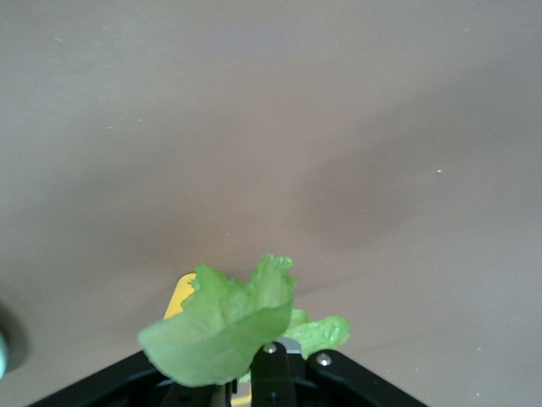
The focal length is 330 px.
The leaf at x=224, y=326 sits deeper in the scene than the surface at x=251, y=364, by 2.2 centimeters.
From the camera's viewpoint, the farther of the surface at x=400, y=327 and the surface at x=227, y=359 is the surface at x=400, y=327.
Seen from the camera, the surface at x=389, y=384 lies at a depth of 9.8 centimeters.
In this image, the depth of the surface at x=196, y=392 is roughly 8.9 centimeters.
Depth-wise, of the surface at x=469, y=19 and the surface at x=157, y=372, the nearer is the surface at x=157, y=372.
